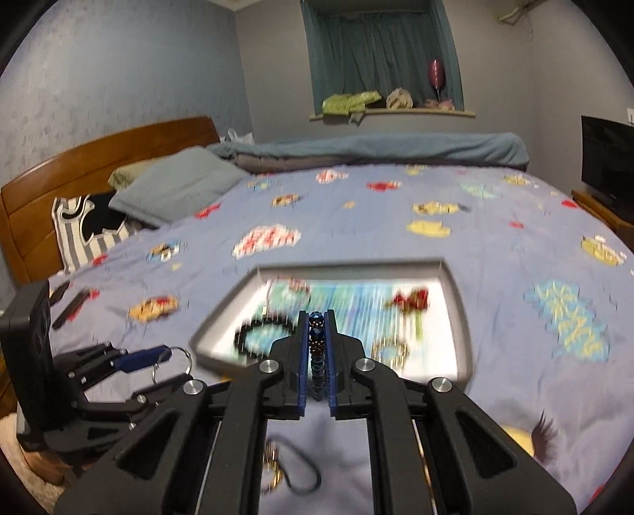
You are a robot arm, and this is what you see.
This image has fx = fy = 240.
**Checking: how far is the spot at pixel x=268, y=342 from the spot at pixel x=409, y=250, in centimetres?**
~28.3 centimetres

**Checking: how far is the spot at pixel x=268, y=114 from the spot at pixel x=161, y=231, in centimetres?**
~204.2 centimetres

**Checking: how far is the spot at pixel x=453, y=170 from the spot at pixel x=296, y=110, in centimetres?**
~182.0 centimetres

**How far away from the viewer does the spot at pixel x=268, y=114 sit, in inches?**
86.3 inches from the camera.

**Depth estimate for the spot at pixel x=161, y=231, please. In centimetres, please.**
It's about 72.2 centimetres away.

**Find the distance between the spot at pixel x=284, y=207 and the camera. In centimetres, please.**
I'd say 74.2 centimetres.

